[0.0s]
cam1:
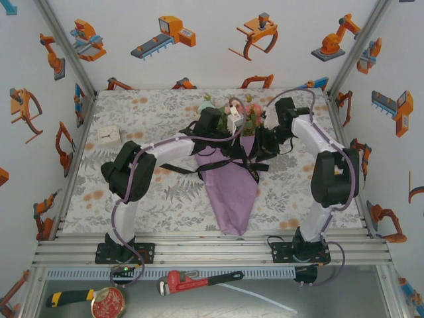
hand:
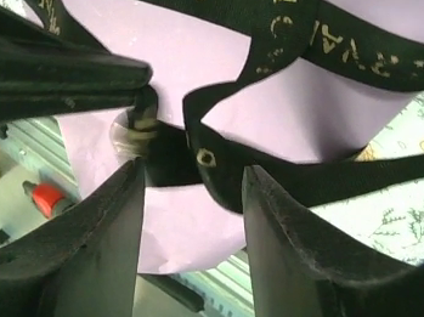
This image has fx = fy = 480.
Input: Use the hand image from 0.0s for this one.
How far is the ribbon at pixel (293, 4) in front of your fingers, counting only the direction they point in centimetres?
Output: 5.8 cm.
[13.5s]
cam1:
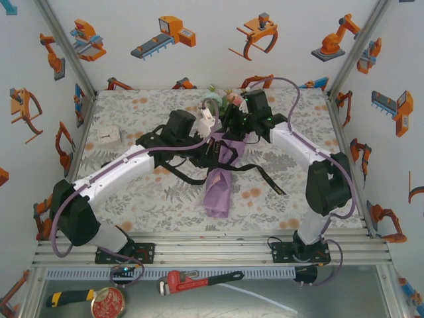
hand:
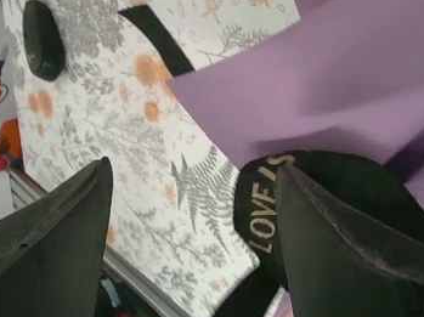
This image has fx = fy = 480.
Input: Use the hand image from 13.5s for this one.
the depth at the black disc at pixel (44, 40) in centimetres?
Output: 53.7 cm.
